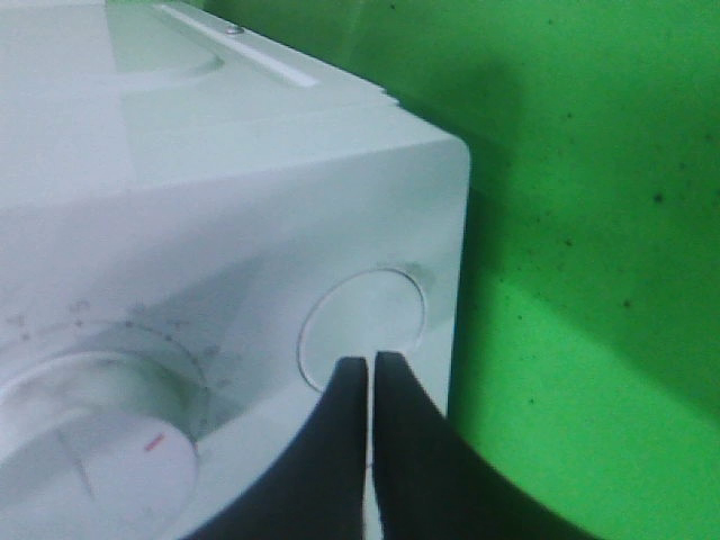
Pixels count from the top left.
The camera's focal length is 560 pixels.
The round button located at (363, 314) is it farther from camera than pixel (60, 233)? yes
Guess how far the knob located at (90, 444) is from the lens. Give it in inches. Roughly 3.7in from the viewpoint.
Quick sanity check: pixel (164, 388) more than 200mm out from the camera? no
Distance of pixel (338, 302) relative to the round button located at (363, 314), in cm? About 0.9cm, straight-line.
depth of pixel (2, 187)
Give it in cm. Looks like 9.8cm.
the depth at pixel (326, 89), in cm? The camera is 16.8cm from pixel (326, 89).
